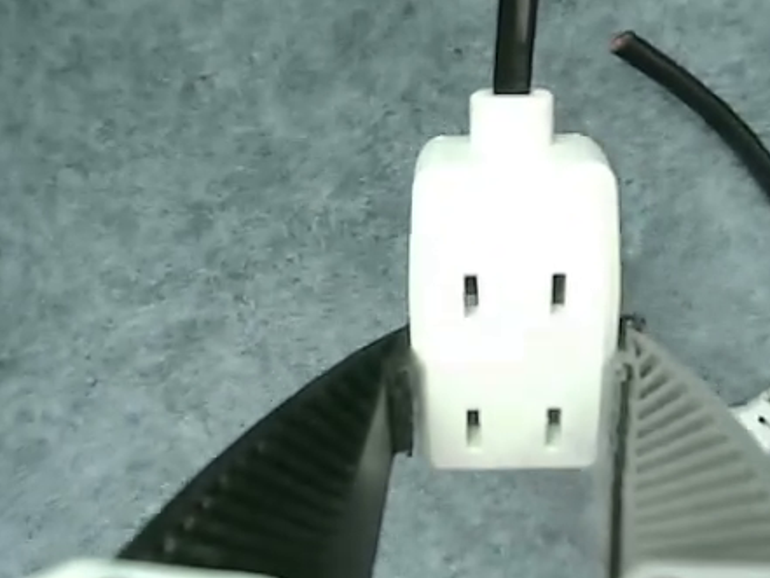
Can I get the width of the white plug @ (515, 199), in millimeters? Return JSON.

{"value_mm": 30}

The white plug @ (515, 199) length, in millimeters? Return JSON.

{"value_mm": 56}

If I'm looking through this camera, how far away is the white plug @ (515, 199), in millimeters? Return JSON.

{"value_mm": 110}

